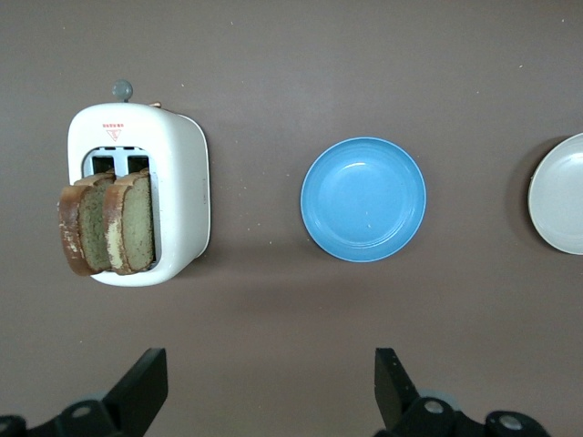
the blue plate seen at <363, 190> separation from fingertips = 44.0 centimeters.
required lateral move for the tan bread slice seen at <82, 228> = Left.
Image-frame vertical shift to point the fingers at the tan bread slice seen at <82, 228> = Up.
gripper advance needed to reach the tan bread slice seen at <82, 228> = 19.9 centimeters.
